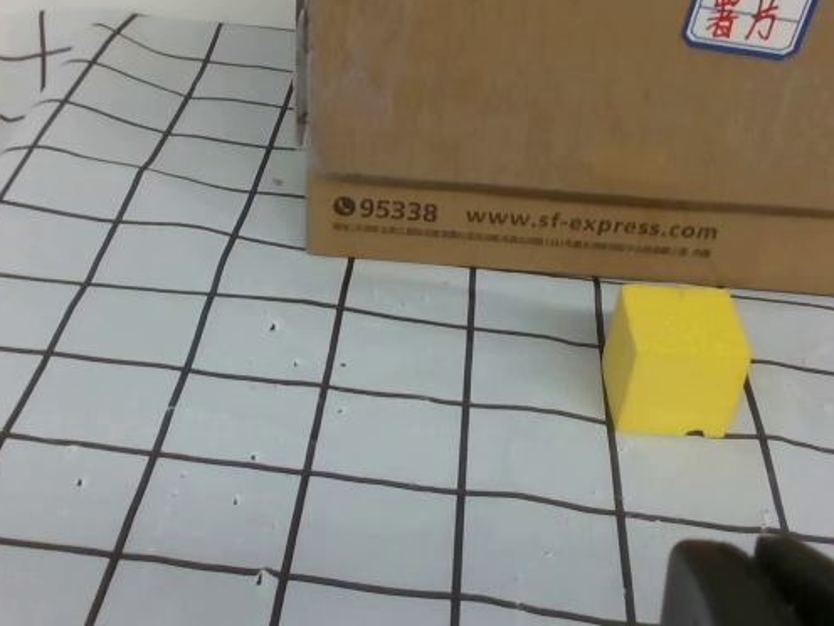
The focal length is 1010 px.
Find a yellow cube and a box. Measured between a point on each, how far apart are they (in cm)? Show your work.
Yellow cube: at (676, 352), depth ≈ 31.0 cm
Box: at (631, 108), depth ≈ 34.6 cm
Difference in the image plane ≈ 8.3 cm
Depth difference = 34.6 − 31.0 = 3.6 cm
Total distance = √(difference in the image plane² + depth difference²) = √(8.3² + 3.6²) = 9.0 cm
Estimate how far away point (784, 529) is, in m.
0.303
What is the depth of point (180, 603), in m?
0.272
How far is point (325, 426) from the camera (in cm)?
32.6
